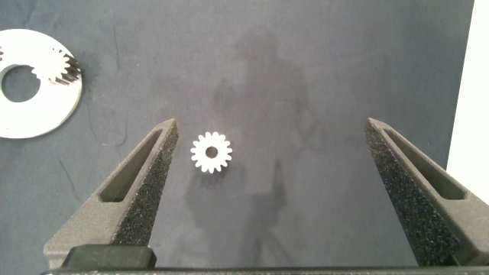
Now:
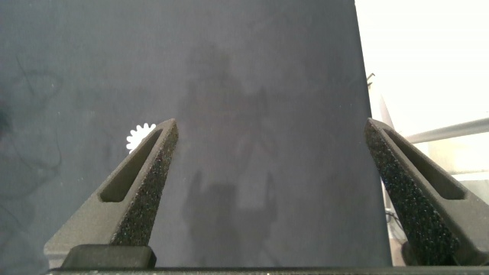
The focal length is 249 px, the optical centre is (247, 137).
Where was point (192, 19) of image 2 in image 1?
[289, 33]
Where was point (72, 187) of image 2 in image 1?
hidden
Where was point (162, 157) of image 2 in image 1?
on the gripper
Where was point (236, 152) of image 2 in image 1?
[293, 184]
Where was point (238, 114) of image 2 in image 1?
[306, 146]
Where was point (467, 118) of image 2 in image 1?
out of view
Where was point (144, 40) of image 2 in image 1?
[235, 42]
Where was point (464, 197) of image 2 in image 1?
on the gripper
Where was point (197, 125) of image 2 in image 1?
[262, 145]
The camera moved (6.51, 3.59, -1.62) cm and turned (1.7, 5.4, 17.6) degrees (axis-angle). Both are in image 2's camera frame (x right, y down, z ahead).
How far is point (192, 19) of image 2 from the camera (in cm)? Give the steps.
Match in image 1: (289, 33)
Lens distortion: small
With the camera's turn undone = (289, 33) rotated by (-1.7, -5.4, -17.6) degrees = (234, 38)
Shift in x = 234 − 192 = 42 px
Pixels from centre = 234 − 247 = -13 px
Depth = (focal length × move right − pixels from centre × move ahead) ÷ shift = (249 × 6.51 − (-13) × (-1.62)) ÷ 42 = (1620.99 − 21.06) ÷ 42 = 1599.93 ÷ 42 = 38.1 cm
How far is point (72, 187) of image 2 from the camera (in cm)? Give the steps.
Match in image 1: hidden, so can't triangulate
Depth by eye ≈ 31.9 cm
